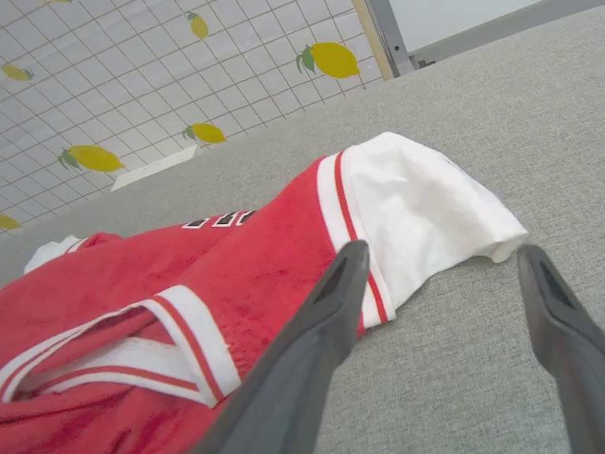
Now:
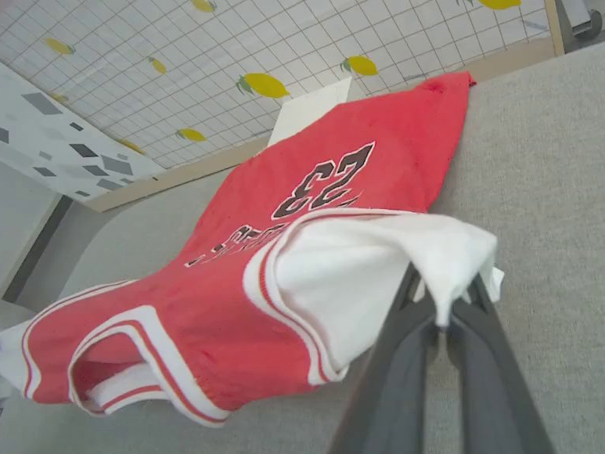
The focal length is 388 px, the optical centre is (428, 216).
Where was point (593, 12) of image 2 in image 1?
hidden
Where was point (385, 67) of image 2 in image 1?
[233, 134]
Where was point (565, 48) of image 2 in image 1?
hidden
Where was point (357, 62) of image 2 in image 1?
[202, 129]
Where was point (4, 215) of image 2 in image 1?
out of view
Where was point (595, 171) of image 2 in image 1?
hidden
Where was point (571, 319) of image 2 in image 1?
hidden
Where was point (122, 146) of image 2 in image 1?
out of view
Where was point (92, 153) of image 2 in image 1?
out of view
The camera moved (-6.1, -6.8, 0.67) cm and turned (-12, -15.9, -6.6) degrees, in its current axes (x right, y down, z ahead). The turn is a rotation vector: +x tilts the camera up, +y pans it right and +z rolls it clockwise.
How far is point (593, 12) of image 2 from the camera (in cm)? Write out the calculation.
Match in image 1: hidden, so can't triangulate
Estimated depth ~ 80.0 cm
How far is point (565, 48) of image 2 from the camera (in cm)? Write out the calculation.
Match in image 1: hidden, so can't triangulate
Estimated depth ~ 84.5 cm
